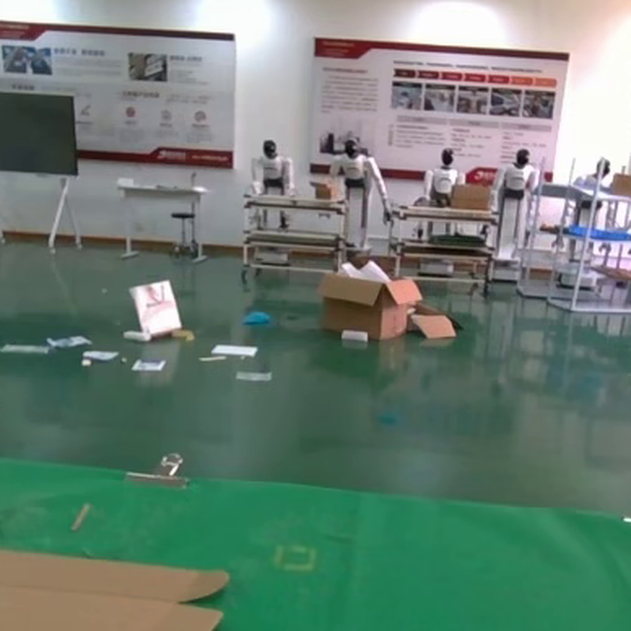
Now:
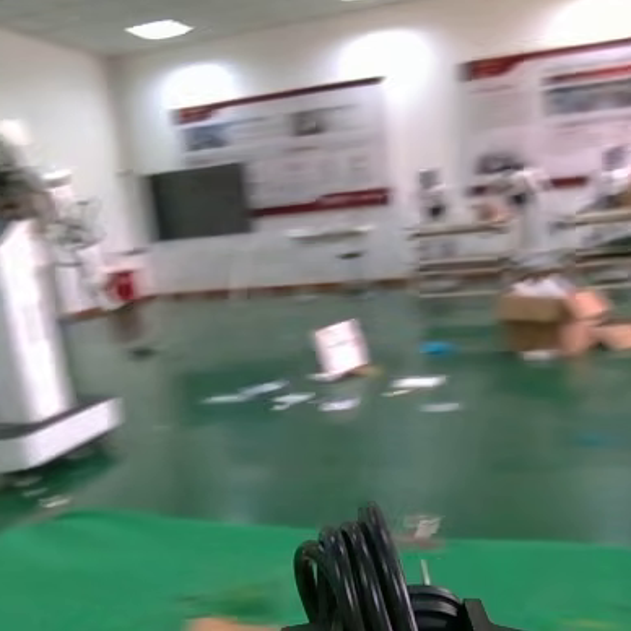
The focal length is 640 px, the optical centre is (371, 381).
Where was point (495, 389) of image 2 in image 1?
[311, 364]
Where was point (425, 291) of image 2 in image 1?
[256, 262]
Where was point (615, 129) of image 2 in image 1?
[452, 132]
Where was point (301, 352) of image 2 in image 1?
[118, 308]
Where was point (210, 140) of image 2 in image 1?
[33, 64]
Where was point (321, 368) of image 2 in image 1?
[137, 326]
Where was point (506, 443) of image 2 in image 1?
[313, 415]
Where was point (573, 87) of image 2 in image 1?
[419, 84]
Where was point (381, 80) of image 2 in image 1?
[231, 38]
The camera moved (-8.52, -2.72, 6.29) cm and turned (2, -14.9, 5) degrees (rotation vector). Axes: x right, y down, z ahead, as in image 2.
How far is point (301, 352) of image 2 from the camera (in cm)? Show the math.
Same point in image 1: (118, 308)
Lens distortion: small
Corrected for the turn = (118, 308) rotated by (-2, 14.9, -5) degrees = (292, 348)
Parallax in x = 292 - 301 = -9 px, too small to triangulate
Depth by eye ≈ 502.8 cm
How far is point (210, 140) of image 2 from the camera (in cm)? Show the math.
Same point in image 1: (33, 64)
Lens distortion: small
Corrected for the turn = (33, 64) rotated by (-2, 14.9, -5) degrees = (205, 141)
Parallax in x = 205 - 210 = -5 px, too small to triangulate
Depth by eye ≈ 728.9 cm
